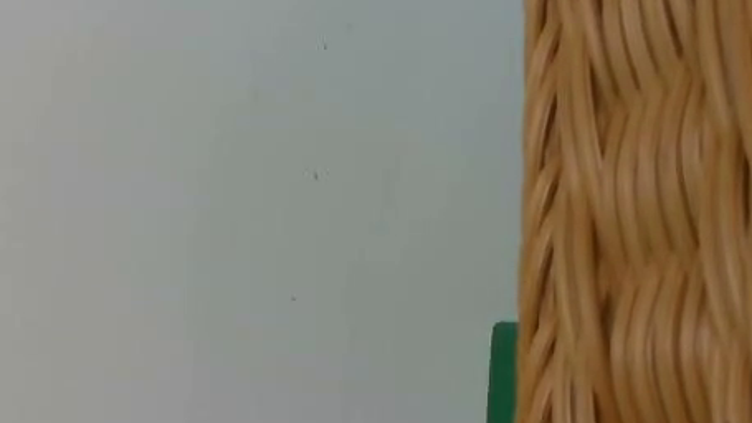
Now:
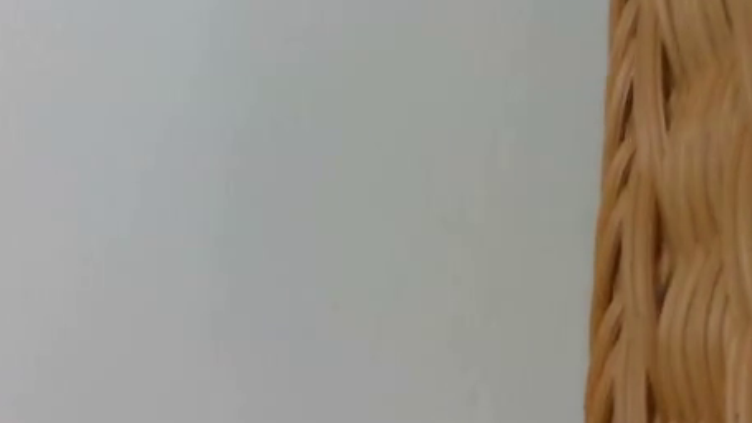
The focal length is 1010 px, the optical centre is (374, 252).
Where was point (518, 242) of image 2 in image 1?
out of view
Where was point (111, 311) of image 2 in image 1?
out of view
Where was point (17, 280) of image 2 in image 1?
out of view
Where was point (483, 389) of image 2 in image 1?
out of view
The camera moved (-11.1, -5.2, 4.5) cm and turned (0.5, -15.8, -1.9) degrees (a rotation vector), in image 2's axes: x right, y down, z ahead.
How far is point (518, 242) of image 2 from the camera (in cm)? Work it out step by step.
Same point in image 1: out of view, so can't triangulate
Depth ≈ 20.5 cm
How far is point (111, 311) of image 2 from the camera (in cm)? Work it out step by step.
Same point in image 1: out of view, so can't triangulate
Depth ≈ 18.4 cm
